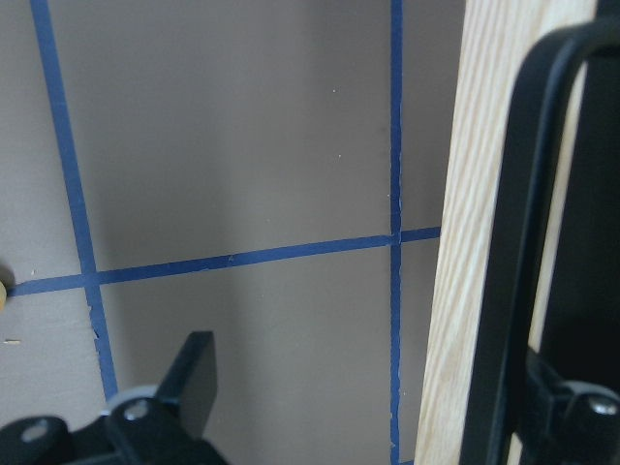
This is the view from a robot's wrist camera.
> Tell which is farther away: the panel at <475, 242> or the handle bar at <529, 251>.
panel
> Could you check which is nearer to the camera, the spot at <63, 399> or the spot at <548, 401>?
spot at <548, 401>
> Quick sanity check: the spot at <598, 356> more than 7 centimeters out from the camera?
yes
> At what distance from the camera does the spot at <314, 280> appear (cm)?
36.8
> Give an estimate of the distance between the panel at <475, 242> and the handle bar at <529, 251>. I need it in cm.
6.4
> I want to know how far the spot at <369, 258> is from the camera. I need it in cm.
37.7
